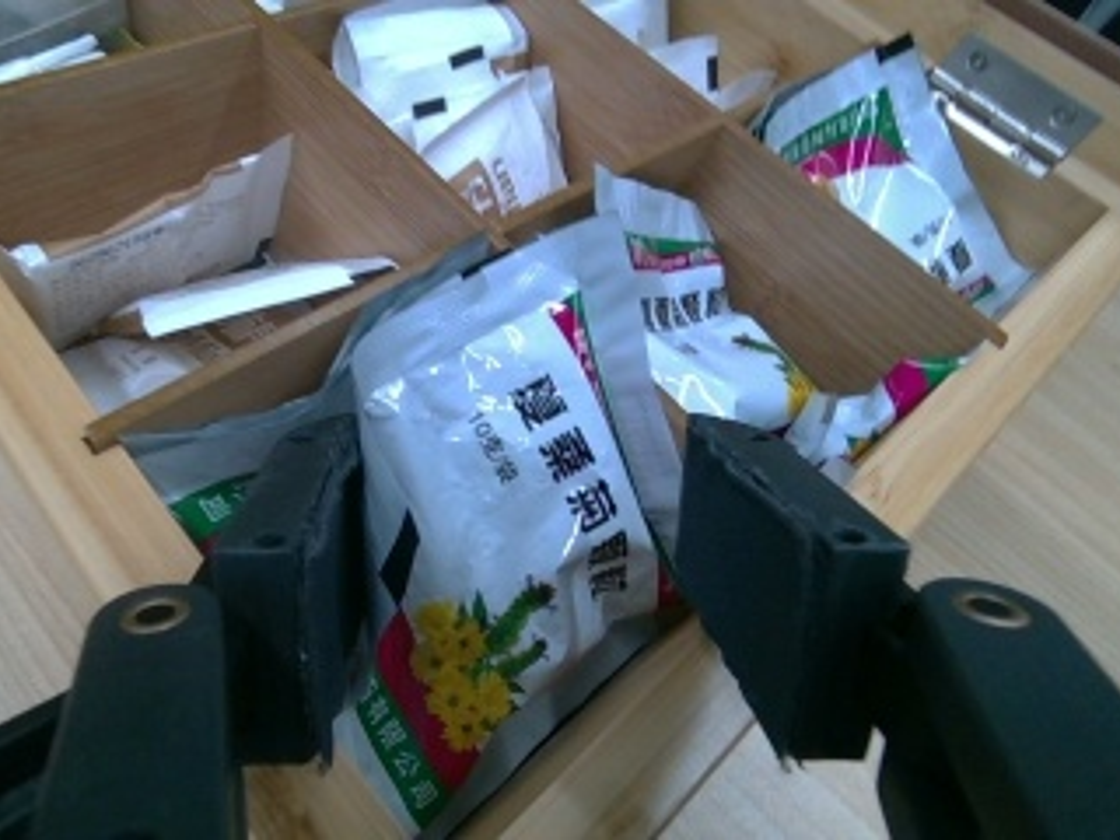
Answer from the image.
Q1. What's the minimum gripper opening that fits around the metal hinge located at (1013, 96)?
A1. The metal hinge located at (1013, 96): about 1.9 centimetres.

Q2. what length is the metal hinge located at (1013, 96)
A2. My estimate is 3.8 centimetres.

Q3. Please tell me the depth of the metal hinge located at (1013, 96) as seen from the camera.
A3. Estimated at 18.9 centimetres.

